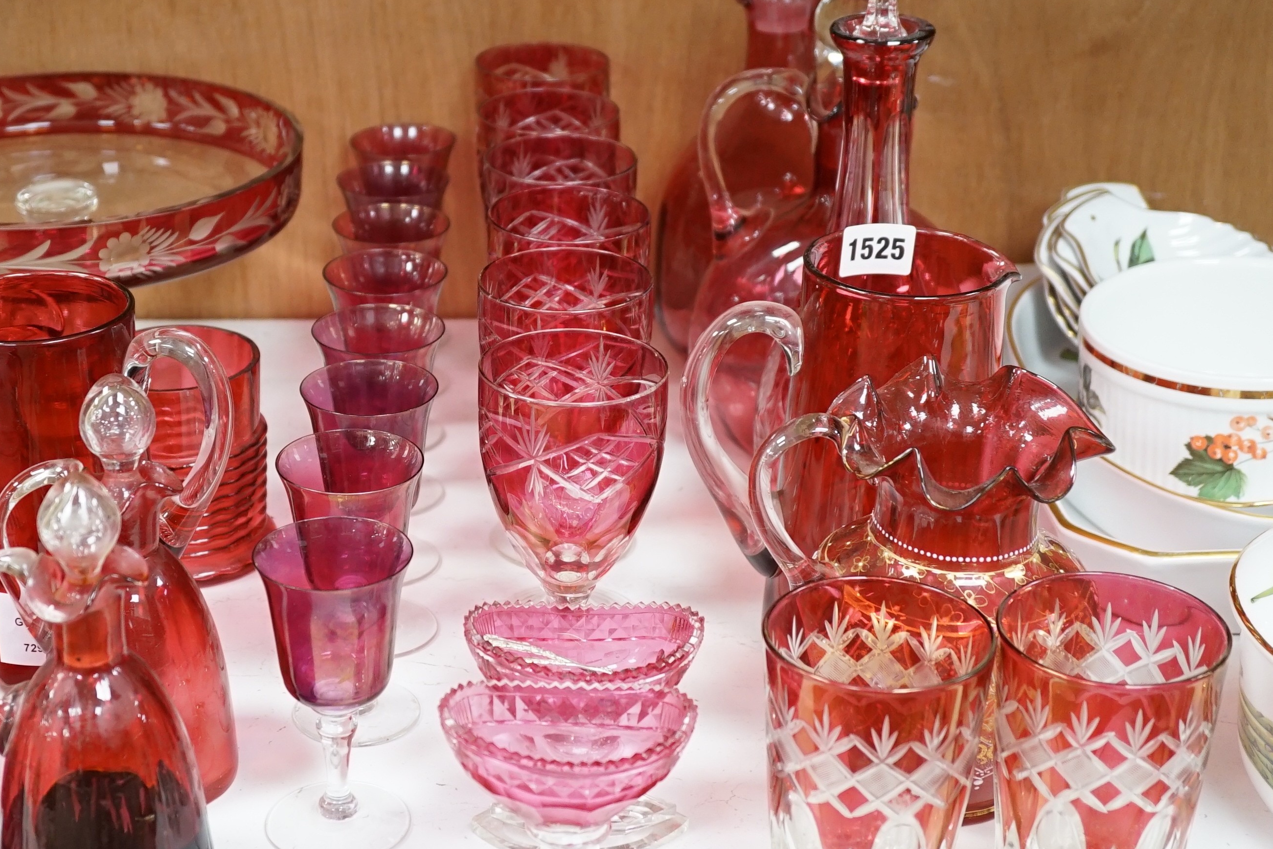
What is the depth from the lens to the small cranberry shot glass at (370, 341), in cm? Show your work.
Edge pixels: (311, 331), (441, 338)
True size across the view ≈ 8.2 cm
Size in the image = √((441 − 311)² + (338 − 331)²) = 130 px
Focal length ≈ 1680 px
Depth = focal length × true size / size in the image = 1680 × 8.2 / 130 = 106.0 cm
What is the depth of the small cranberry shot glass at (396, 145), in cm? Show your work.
Edge pixels: (349, 140), (454, 145)
True size across the view ≈ 8.0 cm
Size in the image = √((454 − 349)² + (145 − 140)²) = 105 px
Depth = focal length × true size / size in the image = 1680 × 8.0 / 105 = 128.0 cm
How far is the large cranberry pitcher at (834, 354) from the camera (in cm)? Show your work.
Edge pixels: (716, 503), (1008, 259)
True size across the view ≈ 20.3 cm
Size in the image = √((1008 − 716)² + (503 − 259)²) = 381 px
Depth = focal length × true size / size in the image = 1680 × 20.3 / 381 = 89.5 cm
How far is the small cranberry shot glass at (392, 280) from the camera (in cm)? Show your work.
Edge pixels: (322, 272), (446, 276)
True size across the view ≈ 8.2 cm
Size in the image = √((446 − 322)² + (276 − 272)²) = 124 px
Depth = focal length × true size / size in the image = 1680 × 8.2 / 124 = 111.1 cm
